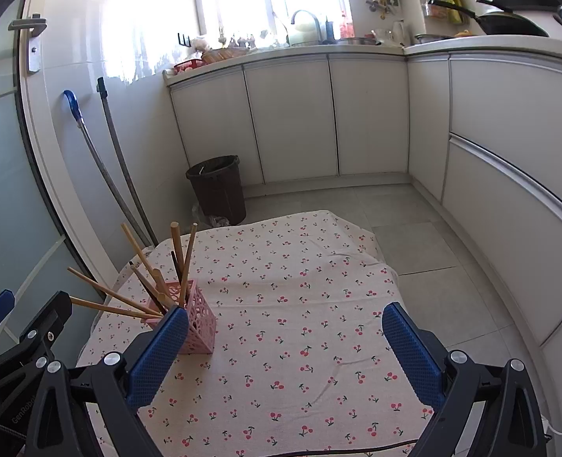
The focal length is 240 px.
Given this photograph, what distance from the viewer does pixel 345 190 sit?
4.255 feet

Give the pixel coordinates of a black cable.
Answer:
(290,454)

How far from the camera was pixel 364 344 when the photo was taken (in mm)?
303

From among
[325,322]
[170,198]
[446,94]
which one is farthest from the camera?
[170,198]

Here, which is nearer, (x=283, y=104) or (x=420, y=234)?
(x=420, y=234)

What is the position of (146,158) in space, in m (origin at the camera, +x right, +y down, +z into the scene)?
(-0.561, -0.298, 0.875)

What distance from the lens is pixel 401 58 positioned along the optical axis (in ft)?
2.841

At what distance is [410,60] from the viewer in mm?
835

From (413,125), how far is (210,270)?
1.153 metres

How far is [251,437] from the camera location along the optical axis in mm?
211

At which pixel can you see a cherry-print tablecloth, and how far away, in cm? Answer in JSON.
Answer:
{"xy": [310, 334], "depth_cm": 33.6}

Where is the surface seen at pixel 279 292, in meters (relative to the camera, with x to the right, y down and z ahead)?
(-0.003, 0.111, 0.414)

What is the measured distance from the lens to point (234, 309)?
0.400 m

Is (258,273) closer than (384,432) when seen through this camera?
No

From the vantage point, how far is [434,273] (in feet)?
2.299

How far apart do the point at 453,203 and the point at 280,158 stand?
2.821 feet

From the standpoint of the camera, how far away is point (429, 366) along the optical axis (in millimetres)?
61

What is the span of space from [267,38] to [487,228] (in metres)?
1.701

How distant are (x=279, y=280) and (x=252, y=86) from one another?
98.3 centimetres
